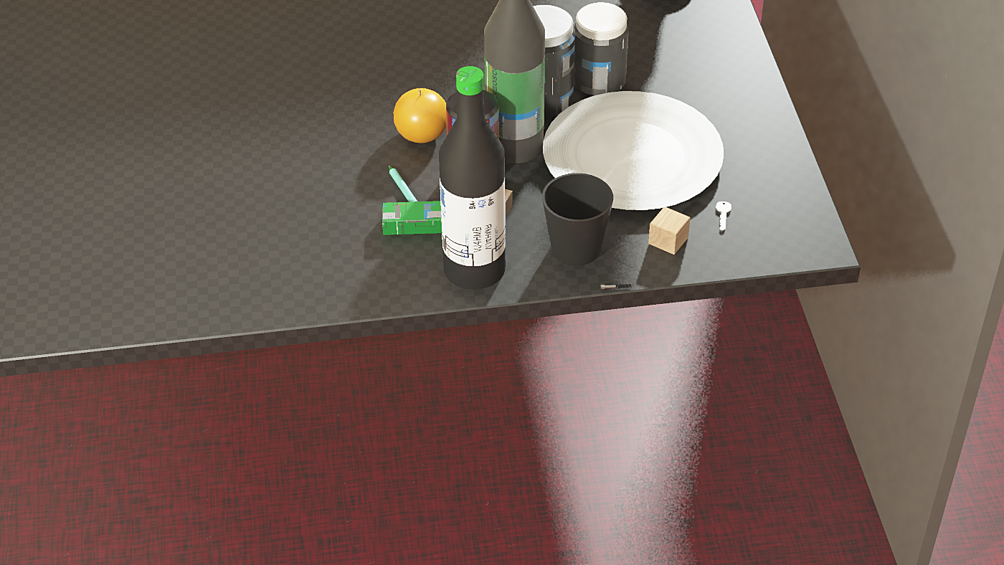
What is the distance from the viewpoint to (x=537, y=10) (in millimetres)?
2292

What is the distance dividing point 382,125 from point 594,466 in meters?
0.786

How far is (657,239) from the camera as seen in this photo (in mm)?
2162

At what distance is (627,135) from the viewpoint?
231.6 cm

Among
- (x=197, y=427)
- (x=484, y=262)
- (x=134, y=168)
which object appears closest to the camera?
(x=484, y=262)

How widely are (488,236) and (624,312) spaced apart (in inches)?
41.74

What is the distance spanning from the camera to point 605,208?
2134mm

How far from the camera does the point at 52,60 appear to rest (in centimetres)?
244.2

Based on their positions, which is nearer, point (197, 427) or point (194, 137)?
point (194, 137)

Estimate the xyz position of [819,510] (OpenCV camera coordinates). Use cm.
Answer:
(50.5, 36.3, 278.5)

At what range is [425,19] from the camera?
2.502 metres

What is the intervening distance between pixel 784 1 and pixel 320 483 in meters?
1.134

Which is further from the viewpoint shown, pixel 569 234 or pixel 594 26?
pixel 594 26

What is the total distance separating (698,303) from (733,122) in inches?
31.88

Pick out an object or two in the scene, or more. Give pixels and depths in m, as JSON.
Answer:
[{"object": "bottle", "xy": [472, 191], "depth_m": 2.009}, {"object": "key", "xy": [723, 210], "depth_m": 2.213}]

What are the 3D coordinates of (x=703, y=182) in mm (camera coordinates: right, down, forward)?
(258, -128, 2234)

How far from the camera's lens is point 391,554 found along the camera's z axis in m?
2.731

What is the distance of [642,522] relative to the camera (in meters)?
2.771
